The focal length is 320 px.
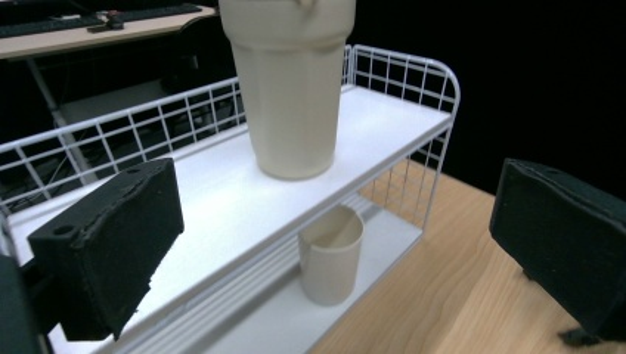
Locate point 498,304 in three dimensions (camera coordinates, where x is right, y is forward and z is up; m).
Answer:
(0.228, 0.392, -0.157)

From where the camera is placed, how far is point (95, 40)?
134.2cm

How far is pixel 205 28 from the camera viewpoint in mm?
1466

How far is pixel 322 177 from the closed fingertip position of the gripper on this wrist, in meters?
0.153

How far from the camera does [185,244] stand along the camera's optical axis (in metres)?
0.208

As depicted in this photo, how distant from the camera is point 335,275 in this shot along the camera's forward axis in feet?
1.107

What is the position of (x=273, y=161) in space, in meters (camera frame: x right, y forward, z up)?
(-0.031, 0.254, 0.013)

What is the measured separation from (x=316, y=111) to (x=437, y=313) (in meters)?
0.301

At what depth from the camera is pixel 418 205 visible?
21.04 inches

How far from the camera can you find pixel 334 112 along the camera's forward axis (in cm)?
24.3

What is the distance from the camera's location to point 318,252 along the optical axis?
31.6cm

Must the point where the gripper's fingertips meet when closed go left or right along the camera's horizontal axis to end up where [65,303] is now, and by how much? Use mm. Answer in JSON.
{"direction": "left", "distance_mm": 57}

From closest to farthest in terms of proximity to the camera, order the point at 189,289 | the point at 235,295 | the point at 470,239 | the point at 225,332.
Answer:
the point at 189,289 < the point at 225,332 < the point at 235,295 < the point at 470,239

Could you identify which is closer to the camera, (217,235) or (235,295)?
(217,235)

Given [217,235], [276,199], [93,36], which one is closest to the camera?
[217,235]

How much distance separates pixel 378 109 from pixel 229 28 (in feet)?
0.707

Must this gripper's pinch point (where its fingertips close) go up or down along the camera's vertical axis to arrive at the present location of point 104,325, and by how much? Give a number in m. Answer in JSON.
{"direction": "down", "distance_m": 0.027}

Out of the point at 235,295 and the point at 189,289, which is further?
the point at 235,295

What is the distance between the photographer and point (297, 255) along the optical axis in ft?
1.425

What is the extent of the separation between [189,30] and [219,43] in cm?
14.2

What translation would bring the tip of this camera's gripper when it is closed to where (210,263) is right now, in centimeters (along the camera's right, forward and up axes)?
(-7.2, 8.3, -5.0)

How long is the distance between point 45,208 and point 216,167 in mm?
130

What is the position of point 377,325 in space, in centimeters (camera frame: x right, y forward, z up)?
(7.4, 37.1, -17.2)

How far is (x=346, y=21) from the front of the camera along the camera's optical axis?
20.3 centimetres

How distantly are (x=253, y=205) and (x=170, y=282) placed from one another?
0.077m

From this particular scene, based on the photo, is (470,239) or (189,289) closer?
(189,289)

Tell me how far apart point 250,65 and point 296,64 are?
33mm
